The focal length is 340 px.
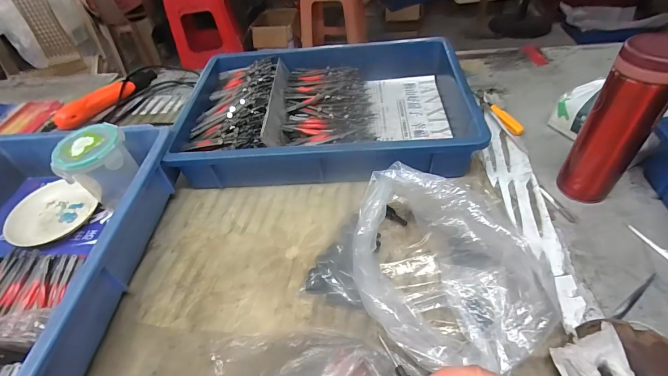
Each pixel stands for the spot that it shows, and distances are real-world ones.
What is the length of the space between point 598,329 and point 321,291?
0.260m

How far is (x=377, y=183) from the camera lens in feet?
1.200

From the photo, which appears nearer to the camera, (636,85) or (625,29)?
(636,85)

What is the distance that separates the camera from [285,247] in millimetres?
424

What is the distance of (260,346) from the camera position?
317 mm

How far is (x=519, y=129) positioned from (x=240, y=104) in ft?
1.389

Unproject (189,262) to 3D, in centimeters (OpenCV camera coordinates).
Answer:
(-17.9, 9.3, 42.4)

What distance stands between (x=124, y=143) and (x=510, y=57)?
70.5 centimetres

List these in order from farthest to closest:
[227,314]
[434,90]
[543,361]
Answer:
[434,90] > [227,314] > [543,361]

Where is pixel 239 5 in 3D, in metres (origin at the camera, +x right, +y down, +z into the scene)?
(-0.587, -1.131, 2.128)

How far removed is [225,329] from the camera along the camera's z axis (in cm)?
36.1

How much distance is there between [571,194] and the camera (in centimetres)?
44.2

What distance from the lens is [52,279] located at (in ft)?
1.244

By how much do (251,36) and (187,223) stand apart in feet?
5.820

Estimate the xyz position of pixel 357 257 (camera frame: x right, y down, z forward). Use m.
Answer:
(0.024, 0.068, 0.337)

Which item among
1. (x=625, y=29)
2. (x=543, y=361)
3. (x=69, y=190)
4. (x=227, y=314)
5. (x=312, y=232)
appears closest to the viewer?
(x=543, y=361)

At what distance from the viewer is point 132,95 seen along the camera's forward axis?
687 millimetres

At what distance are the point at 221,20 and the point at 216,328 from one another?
184.7 cm

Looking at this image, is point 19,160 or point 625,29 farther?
point 625,29

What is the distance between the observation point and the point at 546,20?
2.258 meters

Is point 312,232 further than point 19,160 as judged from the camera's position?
No

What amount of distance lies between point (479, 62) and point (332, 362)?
2.072 ft

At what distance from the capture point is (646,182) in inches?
17.30
